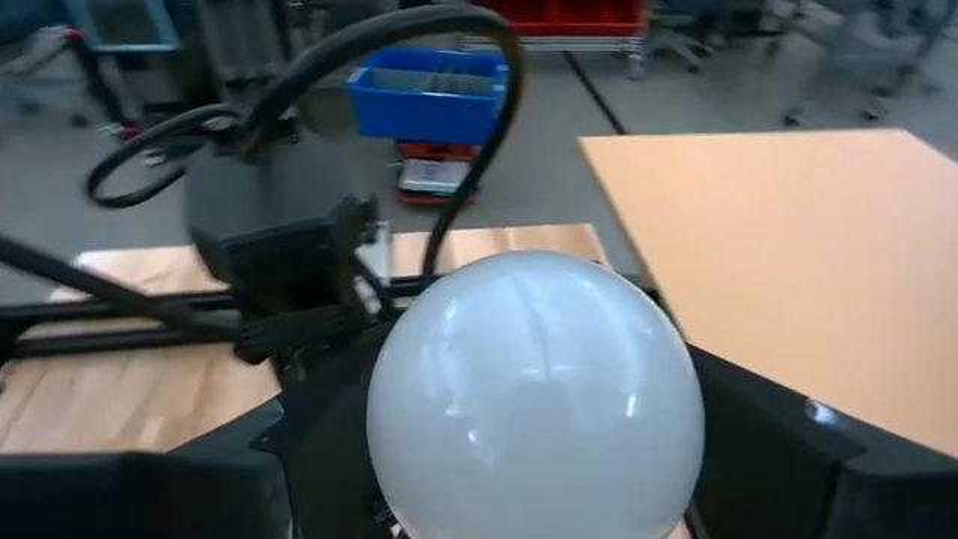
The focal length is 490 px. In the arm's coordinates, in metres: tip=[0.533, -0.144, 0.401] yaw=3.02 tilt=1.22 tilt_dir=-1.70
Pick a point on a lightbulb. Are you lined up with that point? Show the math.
Lightbulb: pixel (533, 393)
Going straight down, the gripper lands at: (528, 354)
Gap right in the image ≈ -0.004 m
Gap up in the image ≈ -0.027 m
Image right, in the arm's axes = (cos(yaw), sin(yaw)) = (cos(3.02), sin(3.02)) = (-0.993, 0.121)
Image up, in the arm's axes = (-sin(yaw), cos(yaw)) = (-0.121, -0.993)
Move = gap right × image right + gap up × image up = -0.004 × (-0.993, 0.121) + (-0.027) × (-0.121, -0.993) = (0.007, 0.026) m
Target = tip + move = (0.533, -0.144) + (0.007, 0.026) = (0.540, -0.118) m
Distance to move = √(0.007² + 0.026²) = 0.027 m
Lined up (within 0.02 m)? 0.027 ≥ 0.02, so no
